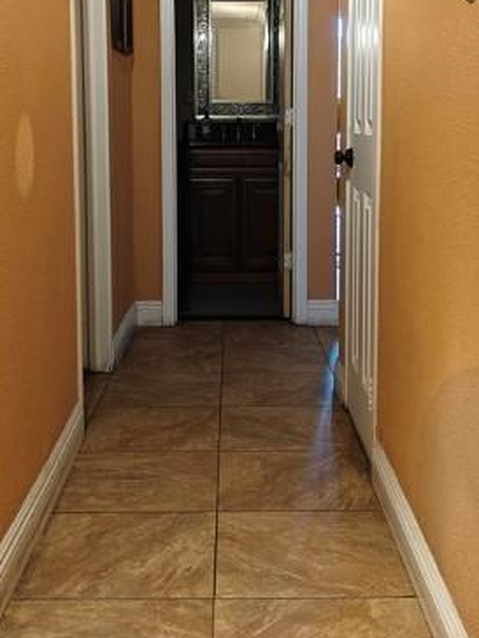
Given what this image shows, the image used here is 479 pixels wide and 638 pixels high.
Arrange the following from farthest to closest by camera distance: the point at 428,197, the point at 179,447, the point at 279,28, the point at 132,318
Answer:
the point at 279,28, the point at 132,318, the point at 179,447, the point at 428,197

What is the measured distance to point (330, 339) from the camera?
14.5 ft

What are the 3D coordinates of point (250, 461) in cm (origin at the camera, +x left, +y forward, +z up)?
(-3, 291, -45)

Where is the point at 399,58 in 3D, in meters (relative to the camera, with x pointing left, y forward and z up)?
(-0.42, 2.22, 0.68)

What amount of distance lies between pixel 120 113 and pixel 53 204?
1681 millimetres

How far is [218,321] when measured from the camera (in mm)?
4790

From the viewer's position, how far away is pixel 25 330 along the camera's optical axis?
2248mm

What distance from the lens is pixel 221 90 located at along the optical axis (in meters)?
5.75

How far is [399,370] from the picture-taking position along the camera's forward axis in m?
2.34

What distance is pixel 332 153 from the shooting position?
180 inches

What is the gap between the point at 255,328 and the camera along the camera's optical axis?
15.1 ft

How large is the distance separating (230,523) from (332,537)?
0.28 m

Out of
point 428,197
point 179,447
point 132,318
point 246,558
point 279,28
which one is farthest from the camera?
point 279,28

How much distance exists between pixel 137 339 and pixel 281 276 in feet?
3.09

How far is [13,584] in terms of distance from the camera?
2.14 m

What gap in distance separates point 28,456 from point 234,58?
4011 mm

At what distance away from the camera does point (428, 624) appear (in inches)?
78.8

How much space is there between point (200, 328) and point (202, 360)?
0.60m

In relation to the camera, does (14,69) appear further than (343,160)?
No

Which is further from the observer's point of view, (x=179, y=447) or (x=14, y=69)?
(x=179, y=447)

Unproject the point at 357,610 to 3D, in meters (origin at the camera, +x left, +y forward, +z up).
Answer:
(-0.26, 2.07, -0.65)

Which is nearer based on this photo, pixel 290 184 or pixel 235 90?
pixel 290 184

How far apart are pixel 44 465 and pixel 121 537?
0.31m
